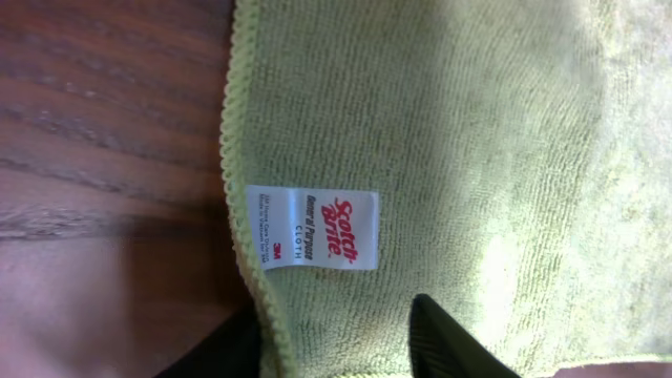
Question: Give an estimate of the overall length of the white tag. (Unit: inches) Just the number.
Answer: 1.4

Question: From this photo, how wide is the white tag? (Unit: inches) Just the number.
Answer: 0.8

